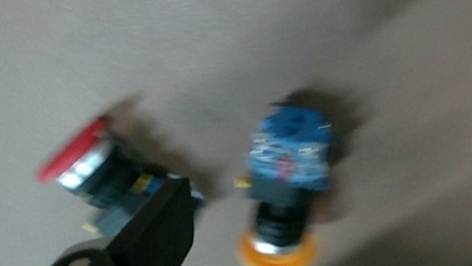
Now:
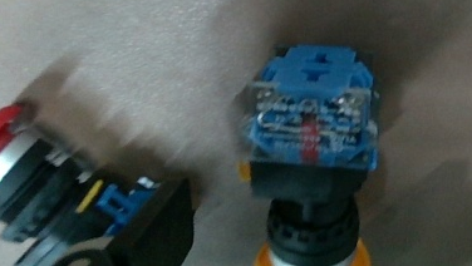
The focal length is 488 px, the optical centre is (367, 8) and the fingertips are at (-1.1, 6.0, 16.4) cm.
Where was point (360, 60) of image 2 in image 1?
[326, 121]
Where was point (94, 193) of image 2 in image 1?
[147, 184]
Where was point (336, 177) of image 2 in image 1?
[301, 193]
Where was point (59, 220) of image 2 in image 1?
[125, 197]
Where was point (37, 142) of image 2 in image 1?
[113, 145]
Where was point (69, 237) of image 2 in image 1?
[130, 209]
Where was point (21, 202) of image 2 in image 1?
[102, 183]
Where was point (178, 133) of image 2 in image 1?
[203, 150]
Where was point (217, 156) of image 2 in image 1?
[226, 168]
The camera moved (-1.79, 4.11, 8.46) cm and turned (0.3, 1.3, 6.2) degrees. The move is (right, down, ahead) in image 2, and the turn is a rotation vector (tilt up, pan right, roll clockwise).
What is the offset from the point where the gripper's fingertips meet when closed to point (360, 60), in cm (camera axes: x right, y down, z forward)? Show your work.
In image 1: (326, 121)
Lens distortion: small
Without the rotation = (326, 121) rotated by (-0.3, -1.3, -6.2) degrees = (327, 128)
Parallax in y = 128 - 60 = 68 px
Pixels from centre = 128 - 8 = 120 px
Depth = (focal length * move down - pixels from centre * move ahead) / parallax = (488 * 4.11 - 120 * 8.46) / 68 = (2005.68 - 1015.2) / 68 = 990.48 / 68 = 14.6 cm
Right of the camera = (x - centre x) * depth / focal length = (360 - 367) * 14.6 / 488 = -0.2 cm
Down from the camera = (y - centre y) * depth / focal length = (60 - 8) * 14.6 / 488 = 1.6 cm
From the fingertips = (right, down, depth) - fingertips = (-0.2, 1.6, 14.6) - (-1.1, 6.0, 16.4) = (0.9, -4.4, -1.8) cm
If I closed now, would that point be between the fingertips? no
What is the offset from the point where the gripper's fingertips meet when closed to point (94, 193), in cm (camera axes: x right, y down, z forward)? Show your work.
In image 1: (147, 184)
Lens distortion: small
Without the rotation = (147, 184) rotated by (-0.3, -1.3, -6.2) degrees = (154, 212)
Parallax in x = 154 - 94 = 60 px
Pixels from centre = 154 - 367 = -213 px
Depth = (focal length * move right - pixels from centre * move ahead) / parallax = (488 * (-1.79) - (-213) * 8.46) / 60 = (-873.52 - (-1801.98)) / 60 = 928.46 / 60 = 15.5 cm
Right of the camera = (x - centre x) * depth / focal length = (94 - 367) * 15.5 / 488 = -8.7 cm
Down from the camera = (y - centre y) * depth / focal length = (193 - 8) * 15.5 / 488 = 5.9 cm
From the fingertips = (right, down, depth) - fingertips = (-8.7, 5.9, 15.5) - (-1.1, 6.0, 16.4) = (-7.6, -0.1, -0.9) cm
If I closed now, would that point be between the fingertips? no
